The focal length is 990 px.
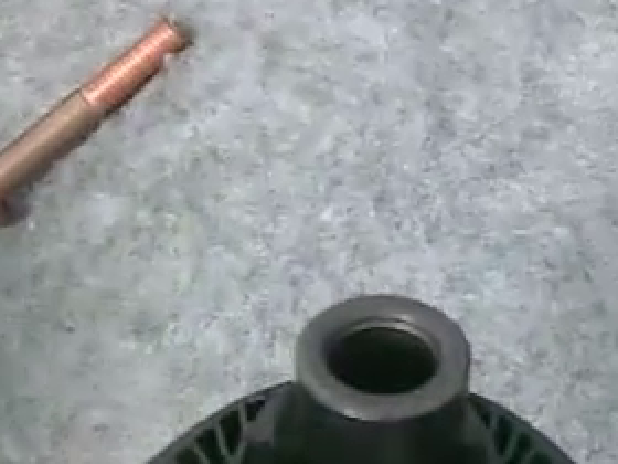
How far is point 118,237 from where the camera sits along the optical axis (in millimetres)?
263

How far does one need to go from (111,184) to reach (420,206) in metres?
0.085

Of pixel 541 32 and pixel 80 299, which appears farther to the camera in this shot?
pixel 80 299

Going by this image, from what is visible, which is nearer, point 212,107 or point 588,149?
point 588,149

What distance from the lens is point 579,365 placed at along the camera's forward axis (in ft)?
0.680

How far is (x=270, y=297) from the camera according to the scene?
9.48 inches

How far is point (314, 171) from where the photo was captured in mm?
246

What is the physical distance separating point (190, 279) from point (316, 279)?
3.3 centimetres

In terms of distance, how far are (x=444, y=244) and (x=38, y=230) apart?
0.366 ft

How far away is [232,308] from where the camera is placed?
244 millimetres

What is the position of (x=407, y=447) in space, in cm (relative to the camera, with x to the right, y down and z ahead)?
(1.1, 2.4, 10.9)

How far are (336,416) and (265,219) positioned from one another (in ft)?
0.466

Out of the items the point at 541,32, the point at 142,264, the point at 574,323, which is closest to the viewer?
the point at 574,323

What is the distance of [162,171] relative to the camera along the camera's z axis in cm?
26.4

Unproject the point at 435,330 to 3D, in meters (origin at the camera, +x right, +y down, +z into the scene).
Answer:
(0.015, 0.012, 0.117)

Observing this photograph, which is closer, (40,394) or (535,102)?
(535,102)

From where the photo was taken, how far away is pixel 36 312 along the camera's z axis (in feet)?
0.872

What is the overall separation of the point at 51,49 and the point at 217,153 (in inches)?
2.57

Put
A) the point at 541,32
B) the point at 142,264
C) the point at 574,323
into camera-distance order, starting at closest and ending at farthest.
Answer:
the point at 574,323 < the point at 541,32 < the point at 142,264

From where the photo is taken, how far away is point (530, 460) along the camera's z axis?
11.1cm

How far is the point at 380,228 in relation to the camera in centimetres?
23.5

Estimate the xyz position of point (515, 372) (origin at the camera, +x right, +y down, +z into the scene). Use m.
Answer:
(0.045, 0.031, 0.212)

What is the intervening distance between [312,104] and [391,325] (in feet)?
0.460
